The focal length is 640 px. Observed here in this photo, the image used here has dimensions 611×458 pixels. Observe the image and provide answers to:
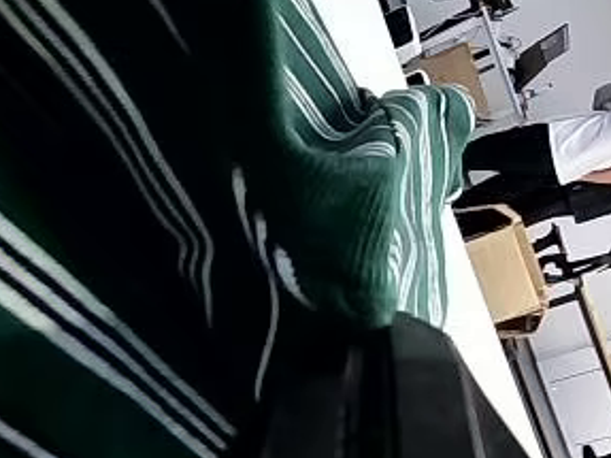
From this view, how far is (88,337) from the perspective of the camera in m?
0.11

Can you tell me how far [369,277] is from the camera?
0.309 feet

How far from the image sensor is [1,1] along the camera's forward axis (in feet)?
0.40

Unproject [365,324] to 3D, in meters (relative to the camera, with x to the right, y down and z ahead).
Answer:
(0.009, 0.014, 0.093)

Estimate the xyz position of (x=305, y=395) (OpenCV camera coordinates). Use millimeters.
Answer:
(0, 20, 76)

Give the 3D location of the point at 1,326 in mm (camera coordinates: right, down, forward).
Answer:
(-44, 15, 102)

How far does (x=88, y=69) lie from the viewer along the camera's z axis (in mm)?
120

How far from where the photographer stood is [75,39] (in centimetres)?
12.1

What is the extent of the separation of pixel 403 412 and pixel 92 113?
0.08m

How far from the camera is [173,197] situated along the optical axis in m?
0.12

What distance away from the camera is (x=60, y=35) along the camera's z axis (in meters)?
0.12

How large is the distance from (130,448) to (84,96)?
61 mm

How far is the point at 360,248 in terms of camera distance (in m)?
0.10

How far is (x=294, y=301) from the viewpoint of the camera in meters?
0.10

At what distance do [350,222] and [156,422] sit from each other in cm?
5.0
